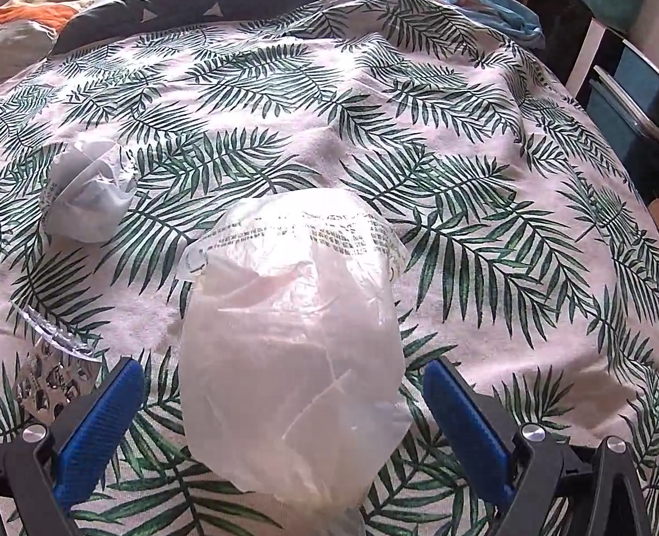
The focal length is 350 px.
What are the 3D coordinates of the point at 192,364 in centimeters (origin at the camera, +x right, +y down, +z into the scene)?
(-4.3, 3.1, 10.2)

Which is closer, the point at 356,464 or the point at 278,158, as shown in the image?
the point at 356,464

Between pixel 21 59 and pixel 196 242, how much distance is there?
89.3 cm

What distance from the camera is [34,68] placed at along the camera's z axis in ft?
1.55

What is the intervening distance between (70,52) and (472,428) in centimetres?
89.7

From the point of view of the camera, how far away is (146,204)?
229mm

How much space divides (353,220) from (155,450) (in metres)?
0.14

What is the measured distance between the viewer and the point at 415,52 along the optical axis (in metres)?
0.41

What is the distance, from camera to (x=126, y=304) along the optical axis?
18.2cm

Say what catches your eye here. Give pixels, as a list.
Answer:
- clear plastic bag (291, 341)

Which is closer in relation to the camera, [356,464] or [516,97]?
[356,464]

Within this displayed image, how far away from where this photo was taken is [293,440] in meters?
0.09

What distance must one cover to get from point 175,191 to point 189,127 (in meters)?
0.09

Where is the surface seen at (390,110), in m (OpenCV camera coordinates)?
(0.064, -0.154, 0.316)

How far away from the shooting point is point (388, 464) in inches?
5.78

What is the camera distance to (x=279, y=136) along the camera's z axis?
273mm

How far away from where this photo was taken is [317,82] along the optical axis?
0.34m

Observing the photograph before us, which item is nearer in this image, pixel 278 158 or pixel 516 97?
pixel 278 158
